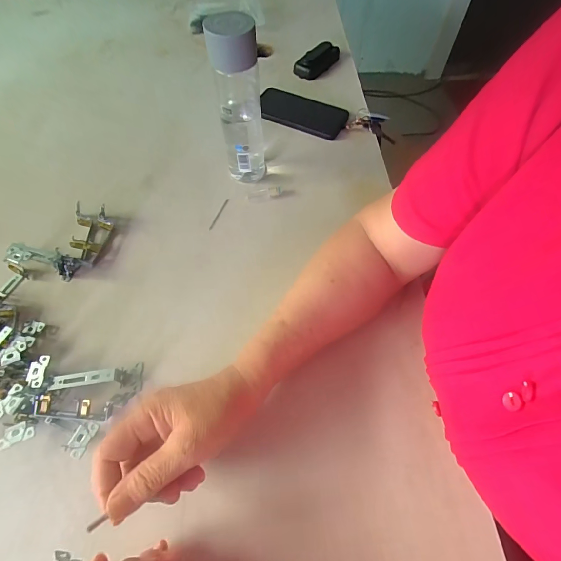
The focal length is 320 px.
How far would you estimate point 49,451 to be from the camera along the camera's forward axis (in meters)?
0.326

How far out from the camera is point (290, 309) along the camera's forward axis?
319 millimetres

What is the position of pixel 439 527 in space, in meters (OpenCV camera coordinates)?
(0.142, 0.221, 0.290)

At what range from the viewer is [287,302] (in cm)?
32.8

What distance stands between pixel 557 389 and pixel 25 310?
522 mm

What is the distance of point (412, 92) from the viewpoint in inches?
84.81

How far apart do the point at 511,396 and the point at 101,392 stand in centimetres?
37.2

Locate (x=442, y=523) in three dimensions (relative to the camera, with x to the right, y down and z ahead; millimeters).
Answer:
(145, 218, 291)

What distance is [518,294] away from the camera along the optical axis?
0.683 ft

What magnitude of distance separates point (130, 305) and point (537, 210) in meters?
0.406

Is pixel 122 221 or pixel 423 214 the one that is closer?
pixel 423 214

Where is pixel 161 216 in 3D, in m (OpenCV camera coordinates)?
(-0.182, -0.097, 0.495)

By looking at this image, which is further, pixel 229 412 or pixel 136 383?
pixel 136 383

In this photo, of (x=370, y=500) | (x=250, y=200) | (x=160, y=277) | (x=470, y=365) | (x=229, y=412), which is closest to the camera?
(x=470, y=365)

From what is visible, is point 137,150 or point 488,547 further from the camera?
point 137,150

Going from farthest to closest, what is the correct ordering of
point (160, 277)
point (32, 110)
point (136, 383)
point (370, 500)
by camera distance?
point (32, 110) > point (160, 277) > point (136, 383) > point (370, 500)

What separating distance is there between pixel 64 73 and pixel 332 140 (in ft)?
1.727

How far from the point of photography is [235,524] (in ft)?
0.962

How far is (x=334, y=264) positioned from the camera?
0.340 metres

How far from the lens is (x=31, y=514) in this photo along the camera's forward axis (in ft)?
1.006

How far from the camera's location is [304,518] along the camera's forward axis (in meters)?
0.295

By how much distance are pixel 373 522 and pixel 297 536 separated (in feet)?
0.228

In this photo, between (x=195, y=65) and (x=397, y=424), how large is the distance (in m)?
0.817
